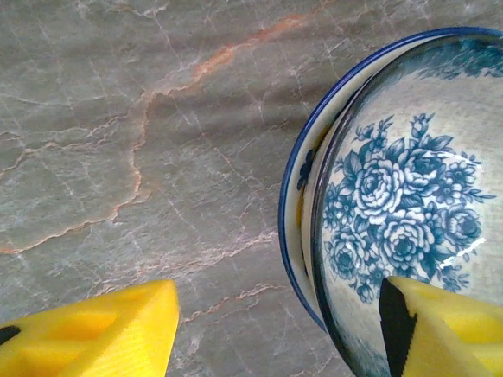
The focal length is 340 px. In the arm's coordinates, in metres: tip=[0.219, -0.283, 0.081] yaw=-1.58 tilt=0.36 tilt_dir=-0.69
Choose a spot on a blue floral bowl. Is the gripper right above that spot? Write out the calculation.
Blue floral bowl: pixel (430, 182)
Where the gripper would land: (244, 219)
Gap right in the picture ≈ 0.077 m
Gap up in the picture ≈ 0.020 m
Picture right, in the arm's axes = (cos(yaw), sin(yaw)) = (cos(-1.58), sin(-1.58)) = (-0.009, -1.000)
Picture up, in the arm's axes = (-sin(yaw), cos(yaw)) = (1.000, -0.009)
Move = gap right × picture right + gap up × picture up = 0.077 × (-0.009, -1.000) + 0.020 × (1.000, -0.009) = (0.019, -0.077) m
Goal = tip + move = (0.219, -0.283) + (0.019, -0.077) = (0.238, -0.360) m
Length of the move = √(0.019² + (-0.077)²) = 0.079 m
Lined up (within 0.02 m)? 0.079 ≥ 0.02, so no
